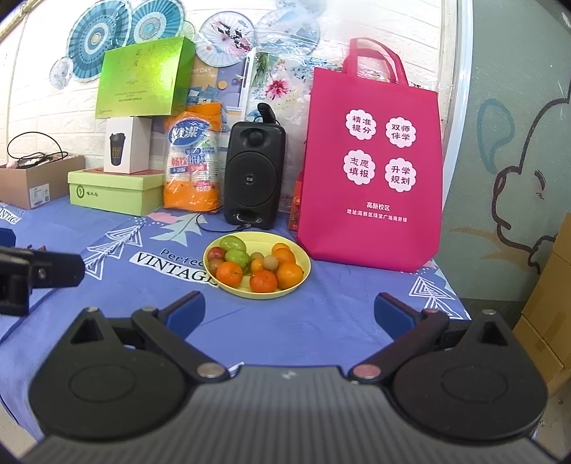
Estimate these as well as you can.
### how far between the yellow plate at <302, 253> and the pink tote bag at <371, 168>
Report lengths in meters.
Close to 0.225 metres.

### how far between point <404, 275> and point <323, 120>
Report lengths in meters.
Close to 0.355 metres.

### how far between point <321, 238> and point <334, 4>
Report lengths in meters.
Close to 0.618 metres.

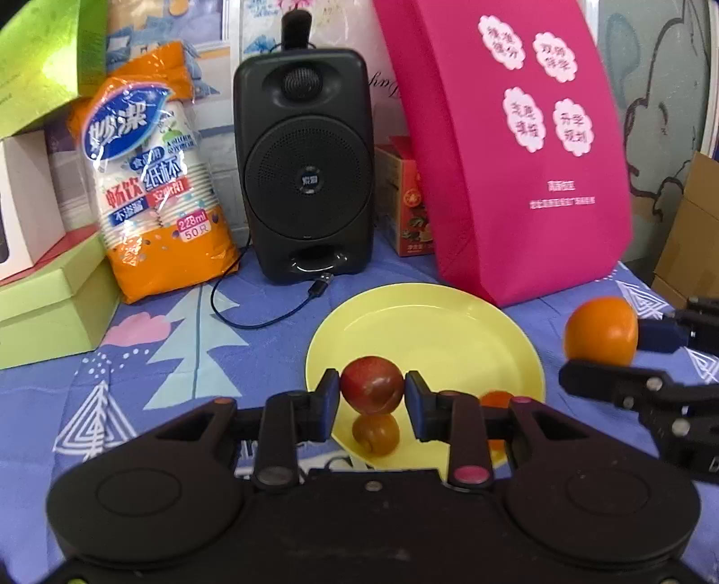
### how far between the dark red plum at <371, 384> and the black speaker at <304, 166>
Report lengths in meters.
Close to 0.218 metres.

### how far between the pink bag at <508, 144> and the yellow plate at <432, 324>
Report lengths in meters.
Close to 0.190 metres.

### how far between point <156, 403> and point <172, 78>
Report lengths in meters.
Close to 0.329 metres.

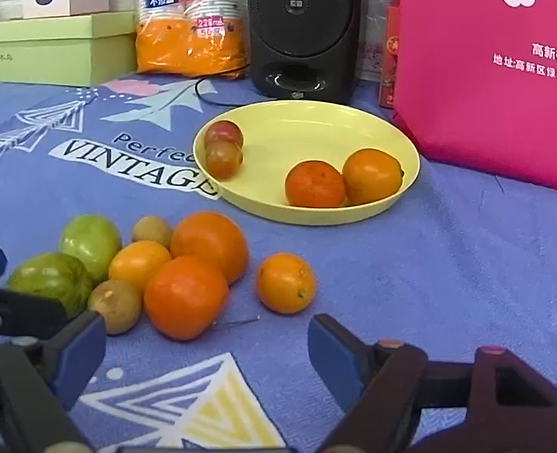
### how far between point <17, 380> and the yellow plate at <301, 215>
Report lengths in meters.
Close to 0.254 metres.

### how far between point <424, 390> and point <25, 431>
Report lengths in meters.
Close to 0.074 metres.

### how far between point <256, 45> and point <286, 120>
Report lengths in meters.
Close to 0.122 metres.

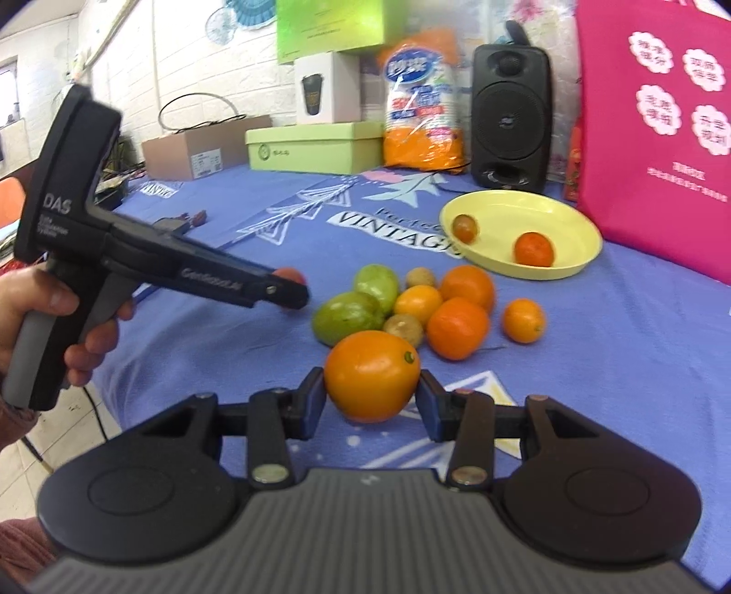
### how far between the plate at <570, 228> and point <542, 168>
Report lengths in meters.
Close to 0.127 metres.

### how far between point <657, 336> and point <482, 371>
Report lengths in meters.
Close to 0.174 metres.

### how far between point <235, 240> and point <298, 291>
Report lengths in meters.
Close to 0.202 metres.

